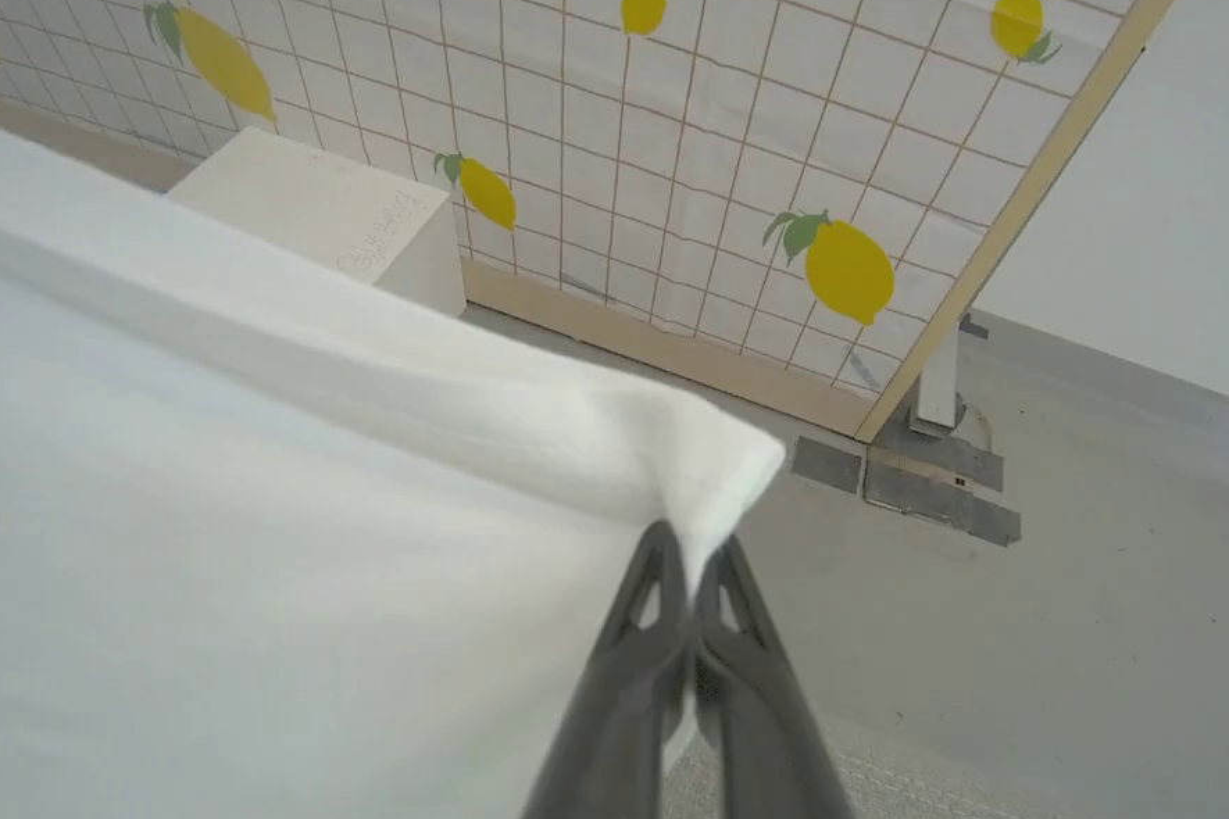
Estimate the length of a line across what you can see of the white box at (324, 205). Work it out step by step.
Actual span ≈ 24.6 cm
Edges: (208, 160), (460, 259)
Span in pixels = sqrt((460 - 208)^2 + (259 - 160)^2) = 271 px
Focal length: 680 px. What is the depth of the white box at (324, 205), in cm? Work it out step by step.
Distance = focal length * actual span / span in pixels = 680 * 24.6 / 271 = 61.7 cm
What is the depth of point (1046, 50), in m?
0.405
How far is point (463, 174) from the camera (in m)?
0.624
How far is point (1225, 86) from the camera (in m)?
0.533
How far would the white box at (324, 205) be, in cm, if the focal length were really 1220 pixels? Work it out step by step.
Distance = focal length * actual span / span in pixels = 1220 * 24.6 / 271 = 110.7 cm
